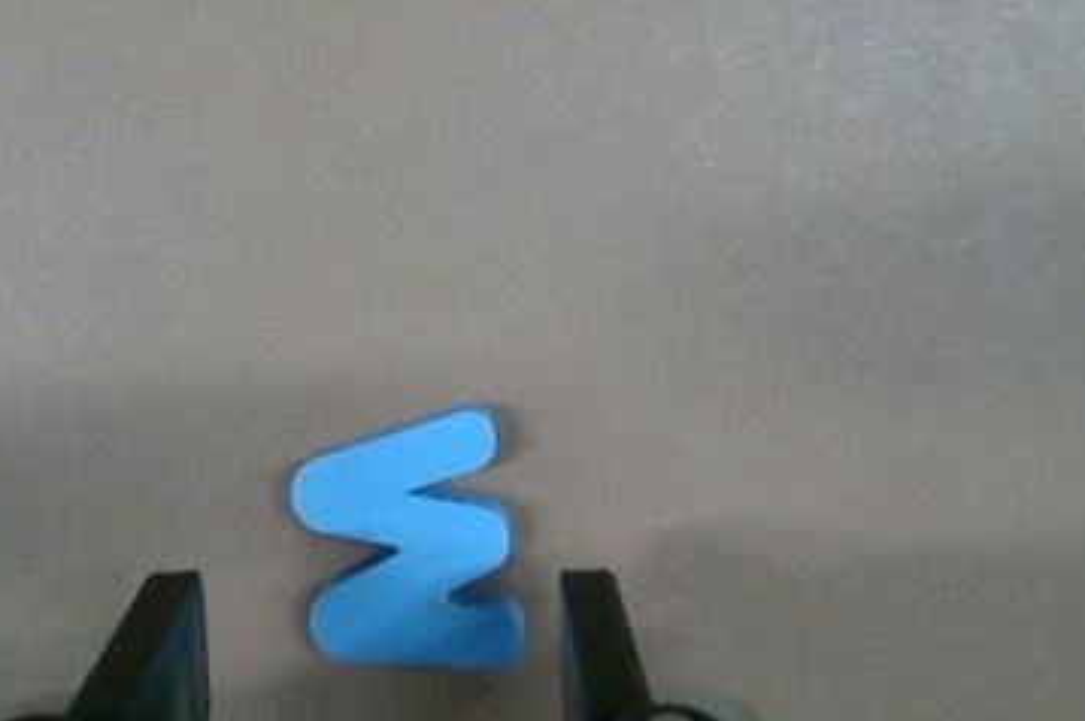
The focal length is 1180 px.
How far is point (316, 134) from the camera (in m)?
0.187
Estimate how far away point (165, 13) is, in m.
0.189
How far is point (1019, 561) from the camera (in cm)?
17.9
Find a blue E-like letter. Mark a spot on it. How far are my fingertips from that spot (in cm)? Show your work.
Where the fingertips would meet: at (380, 622), depth ≈ 16.4 cm
Blue E-like letter: at (395, 613), depth ≈ 17.6 cm
Forward = object depth - fingertip depth = 17.6 - 16.4 = 1.2 cm
Right of the fingertips ≈ 0.1 cm
Down from the fingertips ≈ 0.3 cm
Straight-line distance = √(forward² + right² + down²) = √(1.2² + 0.1² + 0.3²) = 1.2 cm
